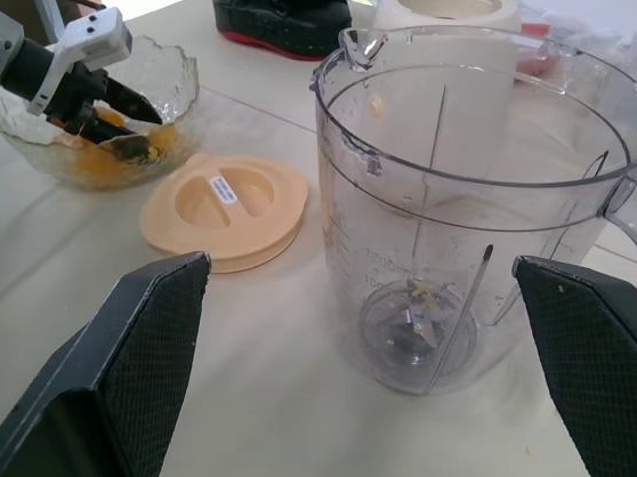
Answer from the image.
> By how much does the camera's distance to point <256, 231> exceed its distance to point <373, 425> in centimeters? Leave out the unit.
9.8
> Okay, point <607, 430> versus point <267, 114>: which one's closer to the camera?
point <607, 430>
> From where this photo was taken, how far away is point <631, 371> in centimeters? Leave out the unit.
6.3
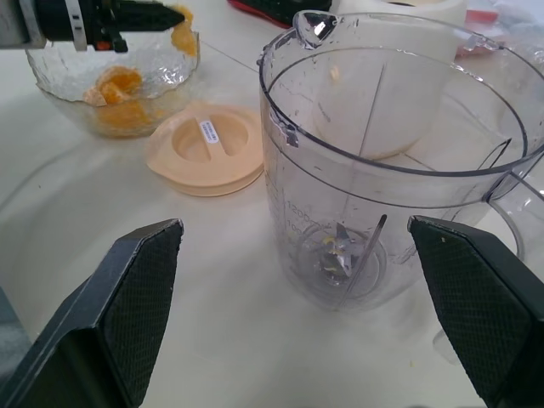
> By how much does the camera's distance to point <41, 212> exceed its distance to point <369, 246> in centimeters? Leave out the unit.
14.8
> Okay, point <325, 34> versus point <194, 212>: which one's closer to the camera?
point <325, 34>
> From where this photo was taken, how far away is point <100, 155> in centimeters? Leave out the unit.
35.7
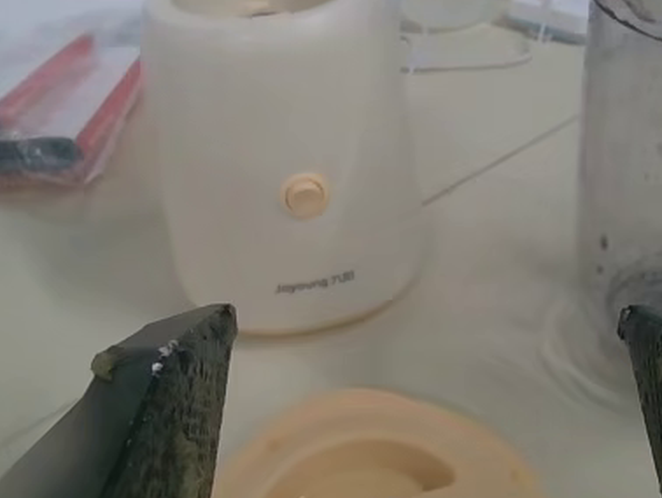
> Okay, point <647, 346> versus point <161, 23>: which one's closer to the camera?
point <647, 346>
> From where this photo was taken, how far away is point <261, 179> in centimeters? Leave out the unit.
29.0
